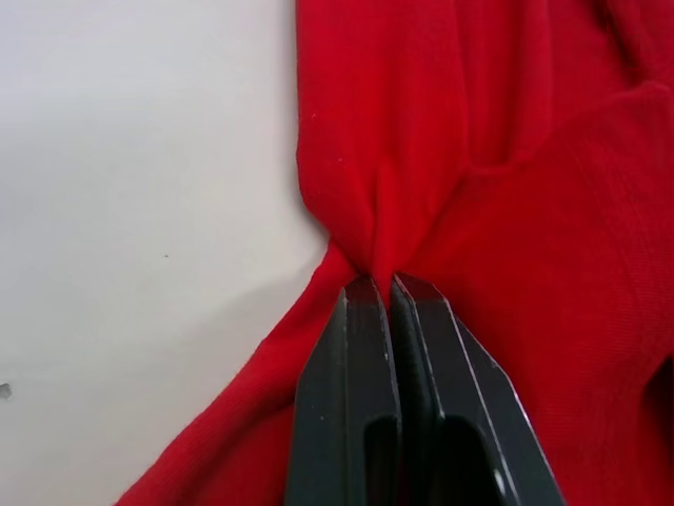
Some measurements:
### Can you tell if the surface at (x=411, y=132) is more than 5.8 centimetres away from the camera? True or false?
True

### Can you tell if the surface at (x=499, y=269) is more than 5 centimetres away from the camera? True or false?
True

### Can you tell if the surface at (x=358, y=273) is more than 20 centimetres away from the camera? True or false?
False

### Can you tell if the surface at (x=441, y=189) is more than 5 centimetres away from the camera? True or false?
True

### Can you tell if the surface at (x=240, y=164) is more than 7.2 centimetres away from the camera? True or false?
True

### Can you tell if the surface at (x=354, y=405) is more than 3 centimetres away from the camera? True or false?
True

